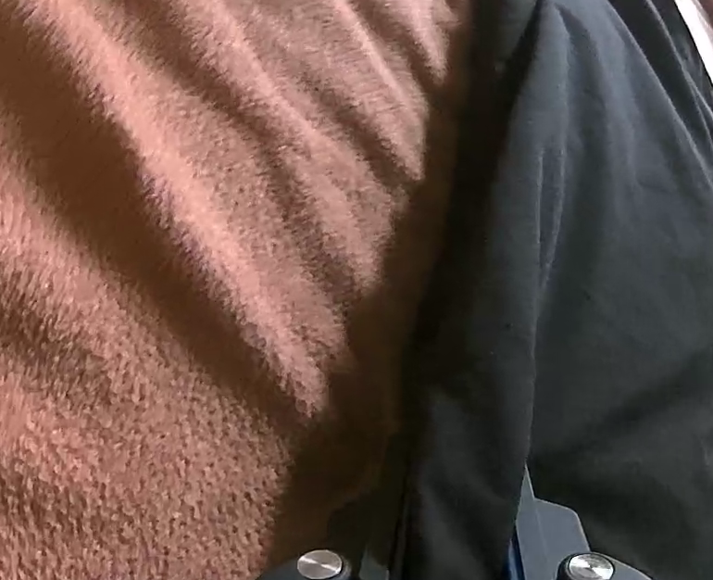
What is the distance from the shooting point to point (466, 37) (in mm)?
177

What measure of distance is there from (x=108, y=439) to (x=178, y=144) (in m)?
0.06

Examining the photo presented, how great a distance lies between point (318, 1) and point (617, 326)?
12.0cm

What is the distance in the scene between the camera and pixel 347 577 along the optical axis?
0.08m

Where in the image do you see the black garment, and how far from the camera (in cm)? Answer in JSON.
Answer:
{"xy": [612, 240], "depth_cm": 15.4}

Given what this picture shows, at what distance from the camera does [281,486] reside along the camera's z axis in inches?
4.20

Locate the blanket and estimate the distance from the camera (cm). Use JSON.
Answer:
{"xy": [29, 129], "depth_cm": 8.2}

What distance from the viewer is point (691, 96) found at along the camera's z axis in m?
0.21

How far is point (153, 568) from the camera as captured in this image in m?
0.08

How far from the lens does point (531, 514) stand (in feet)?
0.30

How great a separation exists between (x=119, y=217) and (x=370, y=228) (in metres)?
0.06

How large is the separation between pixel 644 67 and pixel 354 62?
13.5cm

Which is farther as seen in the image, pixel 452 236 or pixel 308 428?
pixel 452 236

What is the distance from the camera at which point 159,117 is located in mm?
100

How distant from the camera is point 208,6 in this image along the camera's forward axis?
0.11 meters

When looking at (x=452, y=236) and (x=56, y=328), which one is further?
(x=452, y=236)

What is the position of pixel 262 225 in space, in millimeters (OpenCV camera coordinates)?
(-19, -13, 115)

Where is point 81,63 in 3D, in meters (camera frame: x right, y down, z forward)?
(-0.050, -0.039, 0.087)

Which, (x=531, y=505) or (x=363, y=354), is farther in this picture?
(x=363, y=354)
